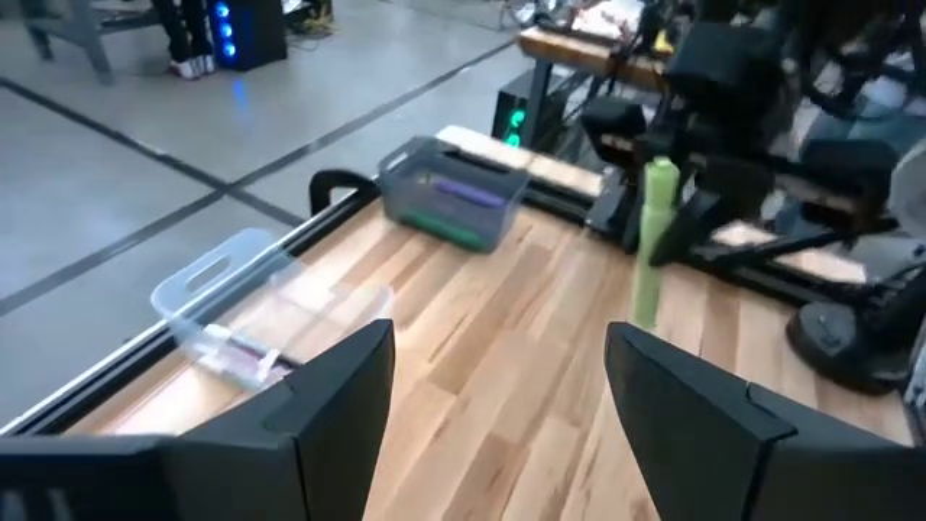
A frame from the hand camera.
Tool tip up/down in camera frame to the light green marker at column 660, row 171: up
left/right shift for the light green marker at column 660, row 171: right: 11.2 centimetres
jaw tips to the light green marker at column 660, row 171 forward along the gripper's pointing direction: 20.1 centimetres
